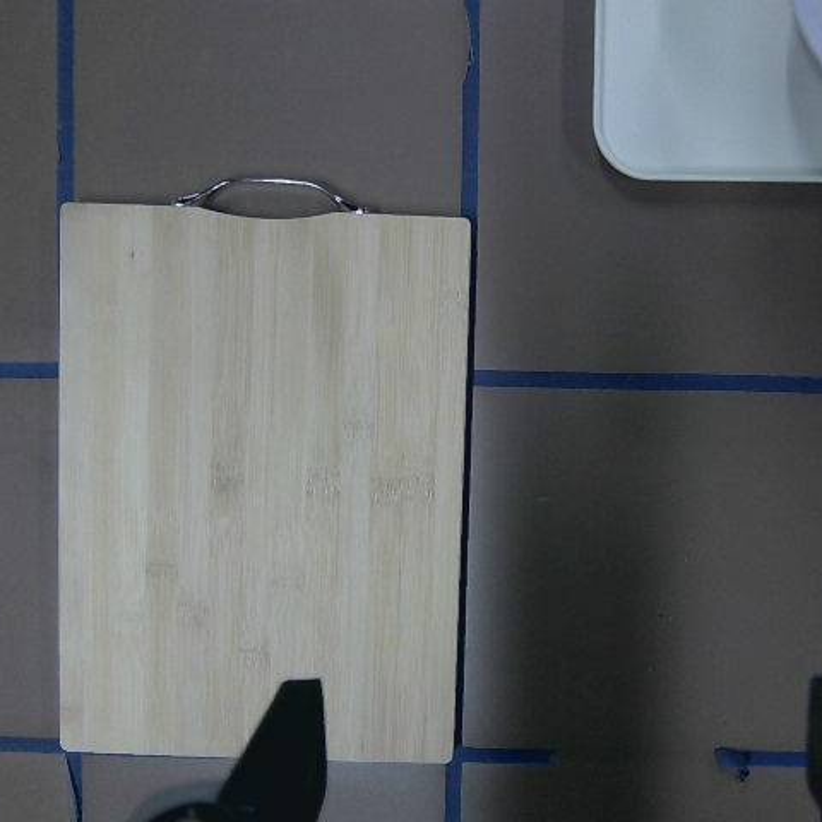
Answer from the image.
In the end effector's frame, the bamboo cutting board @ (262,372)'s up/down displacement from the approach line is 47 mm up.
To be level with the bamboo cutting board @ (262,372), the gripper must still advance 311 mm.
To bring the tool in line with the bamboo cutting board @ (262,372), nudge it left.
